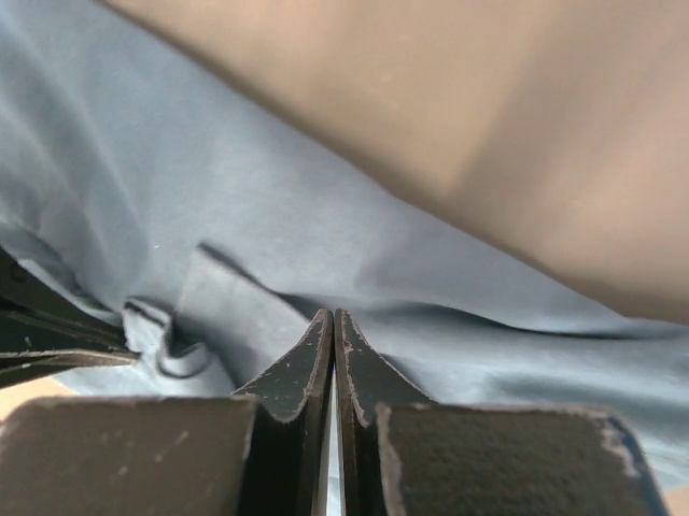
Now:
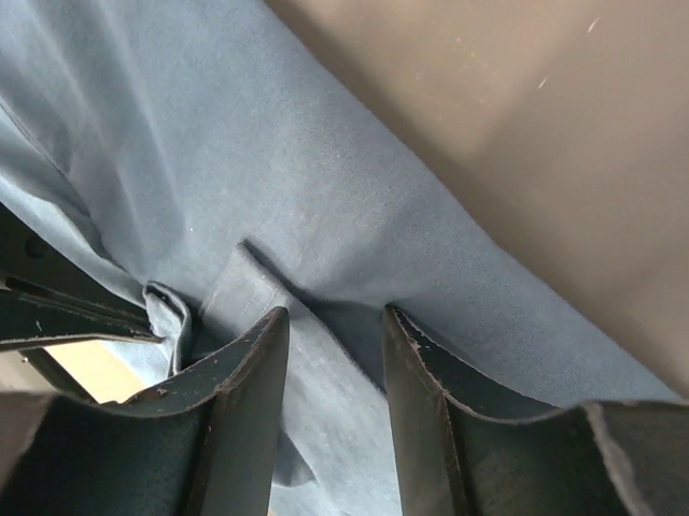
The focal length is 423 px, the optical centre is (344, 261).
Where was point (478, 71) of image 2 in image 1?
[343, 75]
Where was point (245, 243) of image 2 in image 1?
[203, 245]
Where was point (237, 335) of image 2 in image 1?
[209, 327]
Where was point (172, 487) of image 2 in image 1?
on the gripper
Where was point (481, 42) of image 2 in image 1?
[339, 56]
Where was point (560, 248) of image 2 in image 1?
[430, 185]
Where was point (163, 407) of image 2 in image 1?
on the gripper
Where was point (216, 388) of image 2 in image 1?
on the gripper
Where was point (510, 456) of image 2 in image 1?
on the gripper
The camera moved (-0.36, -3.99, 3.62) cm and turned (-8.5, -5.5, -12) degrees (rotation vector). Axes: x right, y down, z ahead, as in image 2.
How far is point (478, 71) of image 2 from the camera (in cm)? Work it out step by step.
In image 1: (343, 75)
Lens distortion: small
Corrected for the turn = (343, 75) rotated by (8.5, 5.5, 12) degrees = (434, 1)
Parallax in y = 1 - 71 = -70 px
Pixels from centre = 1 - 261 = -260 px
Depth = (focal length × move down - pixels from centre × move ahead) / parallax = (423 × (-3.99) - (-260) × 3.62) / (-70) = (-1687.77 - (-941.2)) / (-70) = -746.57 / (-70) = 10.7 cm
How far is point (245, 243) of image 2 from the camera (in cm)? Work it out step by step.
In image 1: (203, 245)
Lens distortion: small
Corrected for the turn = (203, 245) rotated by (8.5, 5.5, 12) degrees = (257, 158)
Parallax in y = 158 - 243 = -85 px
Pixels from centre = 158 - 261 = -103 px
Depth = (focal length × move down - pixels from centre × move ahead) / parallax = (423 × (-3.99) - (-103) × 3.62) / (-85) = (-1687.77 - (-372.86)) / (-85) = -1314.91 / (-85) = 15.5 cm
